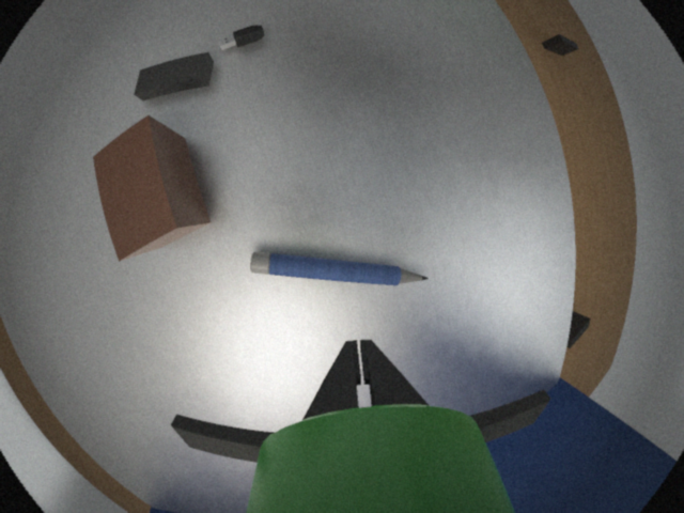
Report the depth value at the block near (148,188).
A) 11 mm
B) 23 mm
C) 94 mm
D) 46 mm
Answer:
C) 94 mm
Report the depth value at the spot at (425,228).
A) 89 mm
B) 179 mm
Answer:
B) 179 mm
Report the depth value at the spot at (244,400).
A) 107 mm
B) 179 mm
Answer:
B) 179 mm
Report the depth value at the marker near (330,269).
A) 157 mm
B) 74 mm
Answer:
A) 157 mm
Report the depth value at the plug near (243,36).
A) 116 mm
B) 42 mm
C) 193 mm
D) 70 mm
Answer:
A) 116 mm
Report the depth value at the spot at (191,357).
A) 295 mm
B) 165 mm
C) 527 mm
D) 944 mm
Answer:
B) 165 mm
